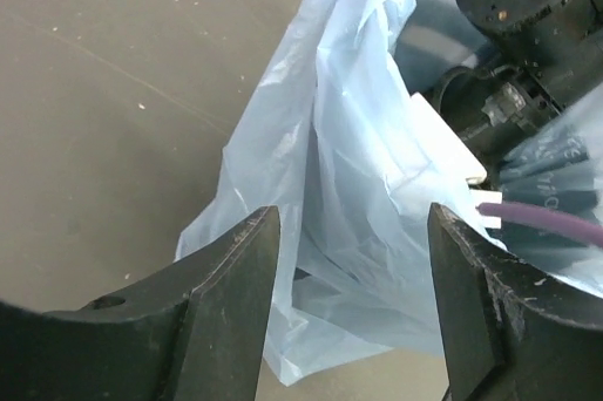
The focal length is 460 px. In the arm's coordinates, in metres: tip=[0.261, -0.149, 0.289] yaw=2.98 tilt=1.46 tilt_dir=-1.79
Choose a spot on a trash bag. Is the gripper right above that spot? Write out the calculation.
Trash bag: at (354, 250)
Where the gripper would land: (201, 354)
Gap right in the picture ≈ 0.031 m
Gap up in the picture ≈ 0.016 m
Picture right, in the arm's axes = (cos(yaw), sin(yaw)) = (cos(2.98), sin(2.98)) = (-0.987, 0.161)
Picture up, in the arm's axes = (-sin(yaw), cos(yaw)) = (-0.161, -0.987)
Move = gap right × picture right + gap up × picture up = 0.031 × (-0.987, 0.161) + 0.016 × (-0.161, -0.987) = (-0.033, -0.011) m
New position = tip + move = (0.261, -0.149) + (-0.033, -0.011) = (0.228, -0.160) m
Distance to move = √((-0.033)² + (-0.011)²) = 0.035 m
Lined up (within 0.02 m)? 0.035 ≥ 0.02, so no
